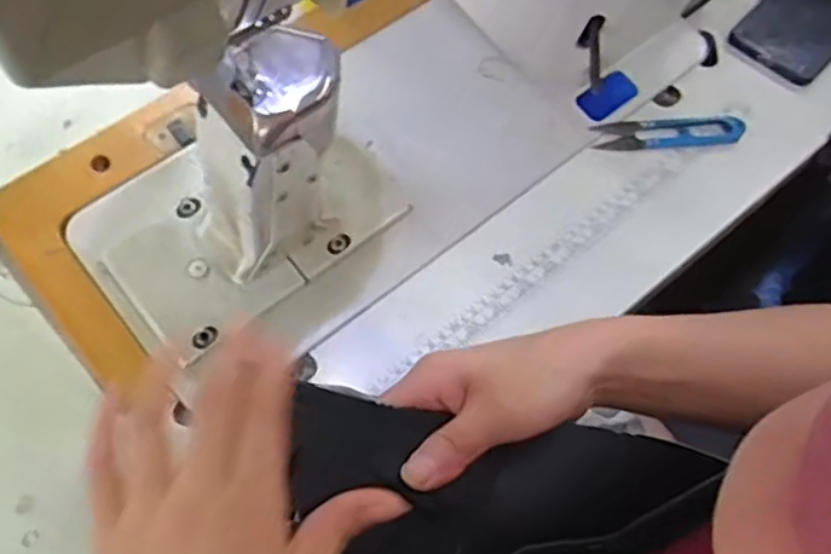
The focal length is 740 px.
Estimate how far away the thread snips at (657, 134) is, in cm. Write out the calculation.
Edges: (590, 131), (743, 120)
Physical size ≈ 12.2 cm
Apparent size = √((743 - 590)² + (131 - 120)²) = 153 px
Depth = focal length × physical size / apparent size = 740 × 12.2 / 153 = 59.0 cm
